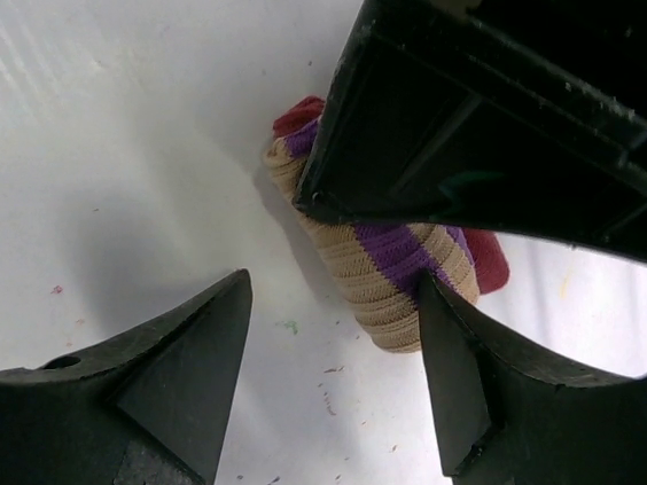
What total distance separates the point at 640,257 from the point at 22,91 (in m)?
0.152

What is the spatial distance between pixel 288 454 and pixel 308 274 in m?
0.078

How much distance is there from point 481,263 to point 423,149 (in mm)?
89

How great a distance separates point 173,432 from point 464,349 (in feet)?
0.190

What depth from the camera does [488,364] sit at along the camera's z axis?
7.6cm

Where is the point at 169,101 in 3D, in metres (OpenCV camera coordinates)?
(-0.047, -0.043, 0.137)

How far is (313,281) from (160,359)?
9.8 cm

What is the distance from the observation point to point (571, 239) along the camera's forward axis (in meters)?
0.091

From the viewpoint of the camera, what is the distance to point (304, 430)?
0.191m

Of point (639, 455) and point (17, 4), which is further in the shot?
point (17, 4)

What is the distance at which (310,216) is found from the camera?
14.0cm

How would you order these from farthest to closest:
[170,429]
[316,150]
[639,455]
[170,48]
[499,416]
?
[170,48] → [316,150] → [170,429] → [499,416] → [639,455]

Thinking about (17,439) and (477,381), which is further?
(477,381)

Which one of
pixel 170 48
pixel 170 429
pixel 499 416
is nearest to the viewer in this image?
pixel 499 416

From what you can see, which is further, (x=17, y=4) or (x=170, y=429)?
(x=17, y=4)

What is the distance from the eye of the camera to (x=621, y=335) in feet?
1.006

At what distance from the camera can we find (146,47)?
0.429 ft

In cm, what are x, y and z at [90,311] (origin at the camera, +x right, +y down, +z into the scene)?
(-7.1, 2.1, 14.1)

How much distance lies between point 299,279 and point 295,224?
2.2cm

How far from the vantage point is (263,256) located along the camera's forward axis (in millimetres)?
164

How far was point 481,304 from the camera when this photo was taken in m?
0.227

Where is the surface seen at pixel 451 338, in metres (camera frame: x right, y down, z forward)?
(0.028, 0.021, 0.097)

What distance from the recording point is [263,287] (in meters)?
0.167
